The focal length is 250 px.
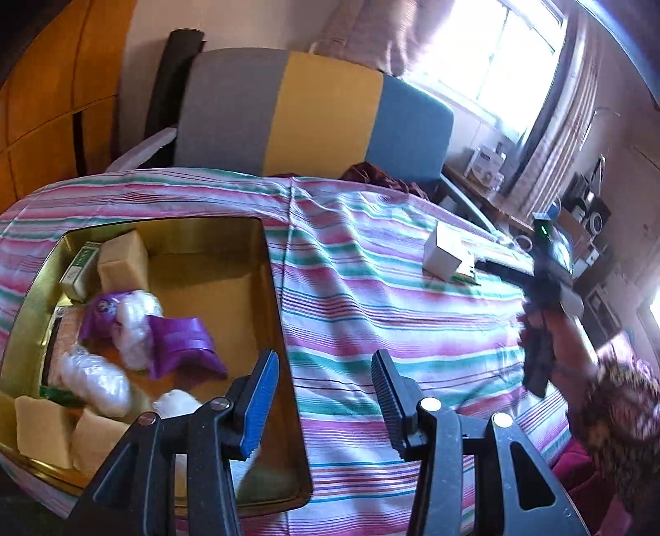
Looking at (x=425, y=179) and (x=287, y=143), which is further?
(x=425, y=179)

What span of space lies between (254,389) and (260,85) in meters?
0.994

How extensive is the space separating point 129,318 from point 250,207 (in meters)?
0.260

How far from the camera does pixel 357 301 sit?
0.291 m

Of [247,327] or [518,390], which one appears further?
[518,390]

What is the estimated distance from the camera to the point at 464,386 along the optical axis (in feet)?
0.798

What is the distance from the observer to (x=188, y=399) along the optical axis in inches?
5.50

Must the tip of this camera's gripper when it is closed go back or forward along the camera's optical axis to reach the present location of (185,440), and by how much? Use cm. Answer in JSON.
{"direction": "back", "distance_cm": 6.9}

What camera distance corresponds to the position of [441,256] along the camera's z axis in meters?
0.366

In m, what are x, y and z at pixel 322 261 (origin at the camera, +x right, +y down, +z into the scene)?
(-0.002, -0.032, 0.311)

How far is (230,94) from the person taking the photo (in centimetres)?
68.0

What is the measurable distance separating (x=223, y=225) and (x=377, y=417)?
25.3 cm

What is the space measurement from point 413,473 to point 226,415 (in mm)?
182

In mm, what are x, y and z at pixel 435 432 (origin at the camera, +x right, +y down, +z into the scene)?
(33, 43, 61)

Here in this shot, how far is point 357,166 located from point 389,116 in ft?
1.188

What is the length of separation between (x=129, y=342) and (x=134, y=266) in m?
0.078

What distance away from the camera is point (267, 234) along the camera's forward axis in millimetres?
332

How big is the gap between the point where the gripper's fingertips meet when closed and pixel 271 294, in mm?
101

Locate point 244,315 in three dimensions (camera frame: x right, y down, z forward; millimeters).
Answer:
(-79, 27, 241)

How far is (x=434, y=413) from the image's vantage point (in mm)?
69

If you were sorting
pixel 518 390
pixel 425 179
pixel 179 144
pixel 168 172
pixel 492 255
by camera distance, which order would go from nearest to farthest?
pixel 518 390 < pixel 168 172 < pixel 492 255 < pixel 179 144 < pixel 425 179

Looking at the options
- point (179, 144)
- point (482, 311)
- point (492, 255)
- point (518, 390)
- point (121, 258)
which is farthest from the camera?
point (179, 144)

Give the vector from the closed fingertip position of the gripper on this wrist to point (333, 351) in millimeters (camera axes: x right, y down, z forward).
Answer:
(9, 27, 112)

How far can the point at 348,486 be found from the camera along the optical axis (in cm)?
15.2

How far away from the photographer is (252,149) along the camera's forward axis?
820 millimetres

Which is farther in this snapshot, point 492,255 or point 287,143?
point 287,143

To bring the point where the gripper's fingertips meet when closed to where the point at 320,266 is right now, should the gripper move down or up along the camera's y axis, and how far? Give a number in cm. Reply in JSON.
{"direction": "up", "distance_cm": 6.1}
